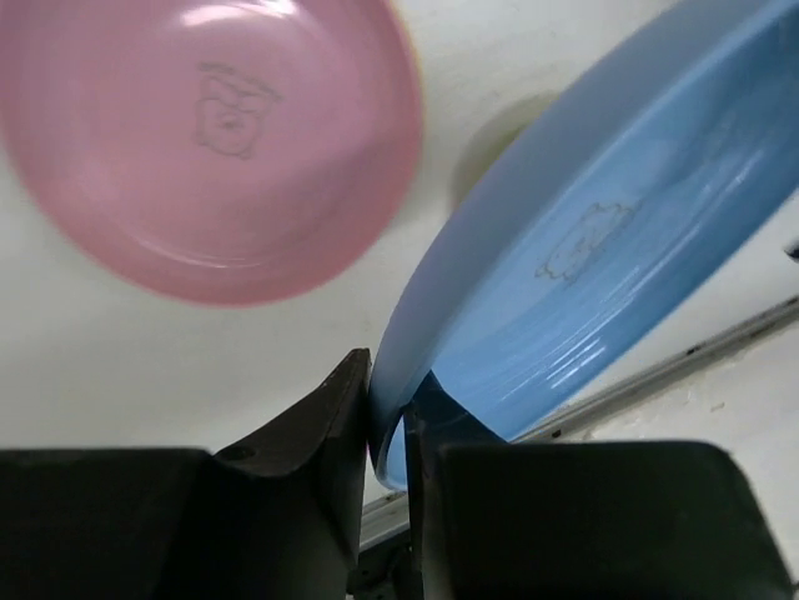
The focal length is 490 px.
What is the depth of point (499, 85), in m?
0.312
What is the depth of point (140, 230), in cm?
27.5
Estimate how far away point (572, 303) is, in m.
0.209
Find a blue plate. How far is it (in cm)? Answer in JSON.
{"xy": [662, 161], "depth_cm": 18.0}
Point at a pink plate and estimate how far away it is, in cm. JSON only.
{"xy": [222, 149], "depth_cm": 27.9}
